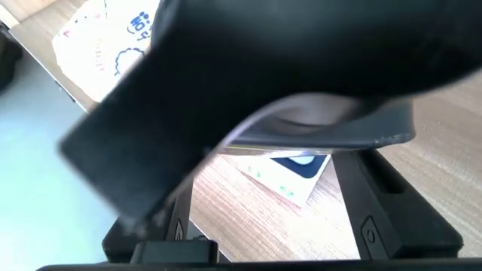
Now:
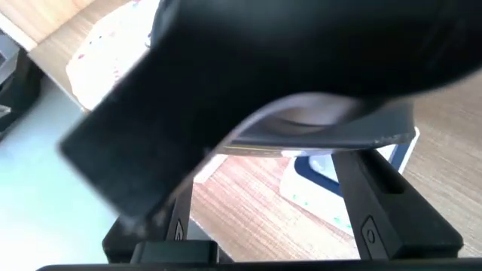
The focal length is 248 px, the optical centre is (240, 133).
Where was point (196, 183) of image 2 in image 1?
hidden
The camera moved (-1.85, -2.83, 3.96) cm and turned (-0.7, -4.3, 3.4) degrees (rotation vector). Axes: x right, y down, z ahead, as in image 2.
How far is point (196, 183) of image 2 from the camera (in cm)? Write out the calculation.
Same point in image 1: hidden, so can't triangulate
Estimated depth ≈ 29.7 cm
